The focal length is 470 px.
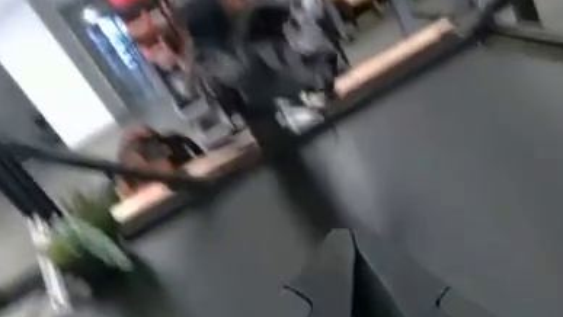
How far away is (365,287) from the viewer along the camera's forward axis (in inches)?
3.30

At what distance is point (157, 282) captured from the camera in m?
0.597

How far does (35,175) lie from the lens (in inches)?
29.67

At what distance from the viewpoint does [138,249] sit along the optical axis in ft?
2.399

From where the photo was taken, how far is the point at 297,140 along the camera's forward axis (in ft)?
2.534

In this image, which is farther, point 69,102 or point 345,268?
point 69,102

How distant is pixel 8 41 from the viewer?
4.488 meters

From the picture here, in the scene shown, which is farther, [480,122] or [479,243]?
[480,122]

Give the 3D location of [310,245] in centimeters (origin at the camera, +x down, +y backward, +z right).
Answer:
(9.0, -48.6, 3.1)

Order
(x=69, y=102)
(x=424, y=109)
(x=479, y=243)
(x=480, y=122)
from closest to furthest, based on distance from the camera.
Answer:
(x=479, y=243)
(x=480, y=122)
(x=424, y=109)
(x=69, y=102)

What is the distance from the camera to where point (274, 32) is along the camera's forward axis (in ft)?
1.800

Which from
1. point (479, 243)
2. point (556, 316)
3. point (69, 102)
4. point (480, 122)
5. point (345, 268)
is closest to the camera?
point (345, 268)

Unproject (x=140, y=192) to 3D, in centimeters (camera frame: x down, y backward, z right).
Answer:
(5.9, -81.5, -24.1)

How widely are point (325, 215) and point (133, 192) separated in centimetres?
41.8

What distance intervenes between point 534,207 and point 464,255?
2.70 inches

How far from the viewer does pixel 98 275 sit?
0.674 meters

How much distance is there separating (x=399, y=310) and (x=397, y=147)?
0.524m

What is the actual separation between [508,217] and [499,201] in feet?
0.084

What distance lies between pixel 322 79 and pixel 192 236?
28.5 centimetres

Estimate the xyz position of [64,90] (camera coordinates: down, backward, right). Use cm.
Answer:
(-66.2, -470.6, -212.0)

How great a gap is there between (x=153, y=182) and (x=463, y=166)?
47.8 cm

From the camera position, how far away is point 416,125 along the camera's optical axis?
59.6cm
